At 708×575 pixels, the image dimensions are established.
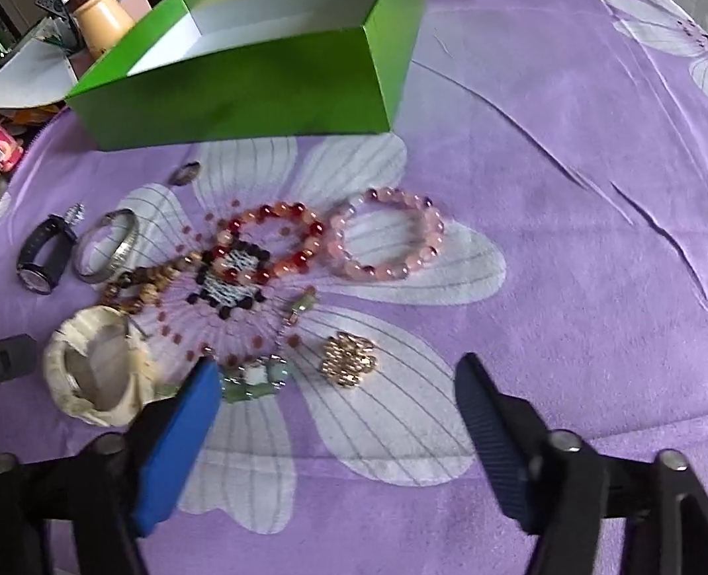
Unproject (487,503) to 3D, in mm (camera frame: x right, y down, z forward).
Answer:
(51, 83, 133)

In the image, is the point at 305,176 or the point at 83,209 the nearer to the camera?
the point at 305,176

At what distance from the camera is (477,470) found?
0.141 metres

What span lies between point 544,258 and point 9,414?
13.81 inches

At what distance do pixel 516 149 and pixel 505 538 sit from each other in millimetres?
195

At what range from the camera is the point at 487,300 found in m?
0.173

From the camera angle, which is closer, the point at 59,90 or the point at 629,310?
the point at 629,310

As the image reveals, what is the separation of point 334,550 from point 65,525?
15.9 centimetres

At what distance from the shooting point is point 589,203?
0.181 metres

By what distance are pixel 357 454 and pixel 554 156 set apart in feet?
0.601

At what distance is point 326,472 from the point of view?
0.504 feet

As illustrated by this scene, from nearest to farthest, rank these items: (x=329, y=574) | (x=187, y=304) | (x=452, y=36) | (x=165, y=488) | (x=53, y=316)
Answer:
(x=165, y=488) < (x=329, y=574) < (x=187, y=304) < (x=53, y=316) < (x=452, y=36)

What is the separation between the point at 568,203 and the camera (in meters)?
0.184

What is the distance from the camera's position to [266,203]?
0.762 feet

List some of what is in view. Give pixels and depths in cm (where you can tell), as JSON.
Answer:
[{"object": "open green box", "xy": [238, 90], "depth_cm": 22.6}, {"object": "red bead bracelet", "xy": [272, 238]}, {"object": "pink bead bracelet", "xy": [386, 238]}, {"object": "gold brooch", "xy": [349, 351], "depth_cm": 16.3}]

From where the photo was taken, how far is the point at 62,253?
0.263m

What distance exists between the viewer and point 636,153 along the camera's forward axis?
0.614 ft

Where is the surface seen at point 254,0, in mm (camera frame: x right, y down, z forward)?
(-105, -306, 347)
